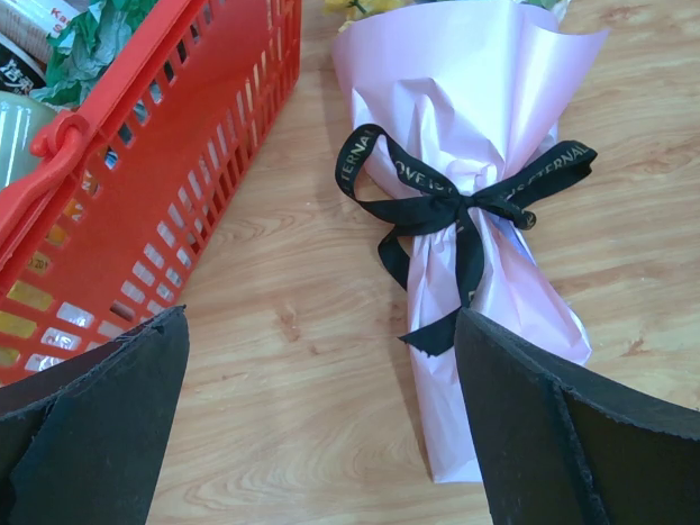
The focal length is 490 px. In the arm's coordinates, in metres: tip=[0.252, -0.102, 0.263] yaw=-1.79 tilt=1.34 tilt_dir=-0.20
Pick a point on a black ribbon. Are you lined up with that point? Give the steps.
Black ribbon: pixel (419, 215)
Where the gripper would land if lowered vertically: (343, 422)
Error right in the picture: about 0.061 m
Error up in the picture: about 0.145 m
Picture right, in the arm's axes = (cos(yaw), sin(yaw)) = (cos(-1.79), sin(-1.79)) = (-0.217, -0.976)
Picture up, in the arm's axes = (-sin(yaw), cos(yaw)) = (0.976, -0.217)
Move = error right * picture right + error up * picture up = 0.061 * (-0.217, -0.976) + 0.145 * (0.976, -0.217) = (0.128, -0.091) m
Goal = tip + move = (0.252, -0.102) + (0.128, -0.091) = (0.380, -0.193) m
Length of the move = sqrt(0.128^2 + (-0.091)^2) = 0.157 m
Lined up (within 0.02 m)? 0.157 >= 0.02, so no
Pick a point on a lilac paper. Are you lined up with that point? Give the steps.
Lilac paper: pixel (463, 72)
Where the gripper would land if lowered vertically: (343, 422)
Error right in the picture: about 0.096 m
Error up in the picture: about 0.241 m
Picture right, in the arm's axes = (cos(yaw), sin(yaw)) = (cos(-1.79), sin(-1.79)) = (-0.217, -0.976)
Picture up, in the arm's axes = (-sin(yaw), cos(yaw)) = (0.976, -0.217)
Move = error right * picture right + error up * picture up = 0.096 * (-0.217, -0.976) + 0.241 * (0.976, -0.217) = (0.214, -0.146) m
Goal = tip + move = (0.252, -0.102) + (0.214, -0.146) = (0.466, -0.248) m
Length of the move = sqrt(0.214^2 + (-0.146)^2) = 0.259 m
Lined up (within 0.02 m)? 0.259 >= 0.02, so no
